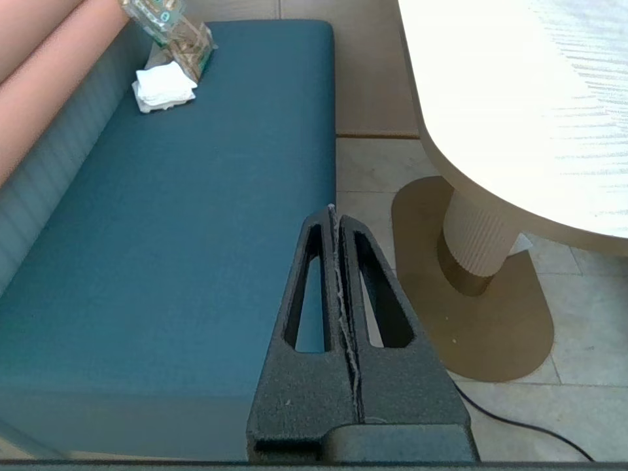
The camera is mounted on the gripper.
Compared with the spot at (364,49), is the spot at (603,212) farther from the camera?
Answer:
No
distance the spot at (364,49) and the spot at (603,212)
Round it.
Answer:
Roughly 135 centimetres
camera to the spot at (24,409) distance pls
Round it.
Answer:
Roughly 64 centimetres
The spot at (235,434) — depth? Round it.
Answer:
Roughly 67 centimetres
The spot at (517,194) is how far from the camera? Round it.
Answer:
Roughly 37 centimetres
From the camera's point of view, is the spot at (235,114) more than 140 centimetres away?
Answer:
No
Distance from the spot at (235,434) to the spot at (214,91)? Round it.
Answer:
Roughly 82 centimetres
